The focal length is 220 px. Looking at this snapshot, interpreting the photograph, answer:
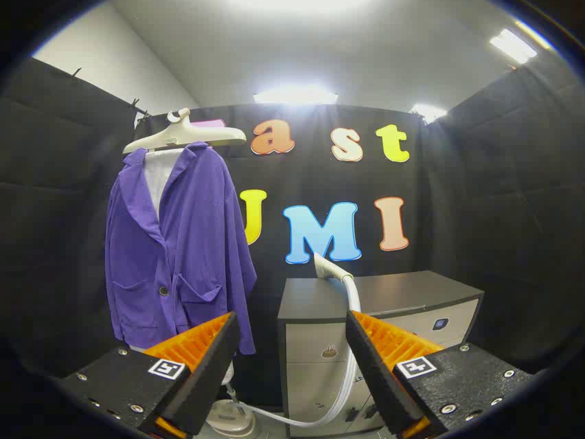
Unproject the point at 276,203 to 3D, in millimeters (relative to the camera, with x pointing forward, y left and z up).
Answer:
(1014, 73, 82)

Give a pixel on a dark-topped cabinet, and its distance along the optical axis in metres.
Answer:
(396,294), 0.480 metres

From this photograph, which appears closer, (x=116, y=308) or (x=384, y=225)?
(x=116, y=308)

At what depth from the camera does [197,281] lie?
445 millimetres

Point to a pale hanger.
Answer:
[183, 135]

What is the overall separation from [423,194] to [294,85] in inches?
94.26

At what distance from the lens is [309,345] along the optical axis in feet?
1.367

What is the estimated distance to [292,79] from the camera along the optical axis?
90.32 inches

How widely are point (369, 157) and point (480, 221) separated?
0.683 meters

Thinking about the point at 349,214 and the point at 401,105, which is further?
the point at 401,105

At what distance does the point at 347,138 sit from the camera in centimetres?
110.3

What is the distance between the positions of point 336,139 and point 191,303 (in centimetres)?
106.4

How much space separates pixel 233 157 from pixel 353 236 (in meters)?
0.723

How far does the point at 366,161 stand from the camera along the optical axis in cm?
108.3

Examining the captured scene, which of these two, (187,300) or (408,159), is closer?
(187,300)

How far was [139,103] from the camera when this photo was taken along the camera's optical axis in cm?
106.6

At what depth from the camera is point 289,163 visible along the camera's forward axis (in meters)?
1.055

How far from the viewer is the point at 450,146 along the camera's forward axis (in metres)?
0.929

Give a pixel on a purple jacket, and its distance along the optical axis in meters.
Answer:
(176, 252), 0.434 meters

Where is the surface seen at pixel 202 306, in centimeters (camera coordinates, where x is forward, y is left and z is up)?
(42.9, 19.5, -21.6)
